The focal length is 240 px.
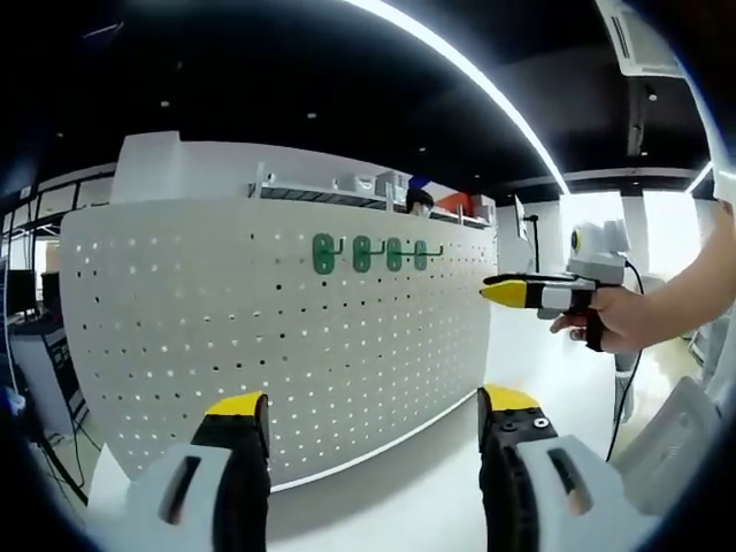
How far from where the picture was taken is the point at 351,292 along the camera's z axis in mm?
287

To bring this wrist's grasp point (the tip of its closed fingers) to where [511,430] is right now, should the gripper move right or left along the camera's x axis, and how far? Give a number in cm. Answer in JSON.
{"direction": "right", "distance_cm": 5.3}

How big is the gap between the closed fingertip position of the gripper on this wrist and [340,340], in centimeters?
16.3

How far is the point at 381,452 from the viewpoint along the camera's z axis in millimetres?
329

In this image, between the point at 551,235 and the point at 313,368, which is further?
the point at 551,235

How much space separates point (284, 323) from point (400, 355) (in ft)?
0.586

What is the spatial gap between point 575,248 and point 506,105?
8.171 ft

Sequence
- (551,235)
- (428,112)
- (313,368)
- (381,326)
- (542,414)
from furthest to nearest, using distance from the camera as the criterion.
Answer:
(551,235), (428,112), (381,326), (313,368), (542,414)

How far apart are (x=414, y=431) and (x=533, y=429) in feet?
1.264

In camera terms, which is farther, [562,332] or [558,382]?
[562,332]

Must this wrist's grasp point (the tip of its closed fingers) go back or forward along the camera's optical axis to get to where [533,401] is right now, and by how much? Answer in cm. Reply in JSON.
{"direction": "back", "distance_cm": 4.6}

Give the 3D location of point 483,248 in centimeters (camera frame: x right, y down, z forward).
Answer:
(23.6, -6.8, 47.0)

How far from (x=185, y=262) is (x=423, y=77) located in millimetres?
2594

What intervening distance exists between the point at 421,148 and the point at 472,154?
86.4 centimetres

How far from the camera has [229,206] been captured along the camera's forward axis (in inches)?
7.88

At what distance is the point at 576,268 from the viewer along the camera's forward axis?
0.711ft

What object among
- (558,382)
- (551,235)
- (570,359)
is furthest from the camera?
(551,235)

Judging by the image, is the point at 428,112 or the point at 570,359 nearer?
the point at 570,359

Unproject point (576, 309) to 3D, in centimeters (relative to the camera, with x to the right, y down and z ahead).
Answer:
(21.5, 3.0, 18.6)

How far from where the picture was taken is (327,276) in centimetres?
26.8

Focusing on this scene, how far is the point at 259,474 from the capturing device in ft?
0.187

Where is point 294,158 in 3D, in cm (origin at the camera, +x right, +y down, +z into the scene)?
(-93.1, -150.7, 260.7)

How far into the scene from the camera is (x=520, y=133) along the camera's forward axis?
249.2 cm

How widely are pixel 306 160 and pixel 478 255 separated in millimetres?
2851

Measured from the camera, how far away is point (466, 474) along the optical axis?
0.255 metres

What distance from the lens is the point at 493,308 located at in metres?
1.427

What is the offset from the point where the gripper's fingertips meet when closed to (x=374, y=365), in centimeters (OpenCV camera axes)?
(0.7, 6.2, 18.9)
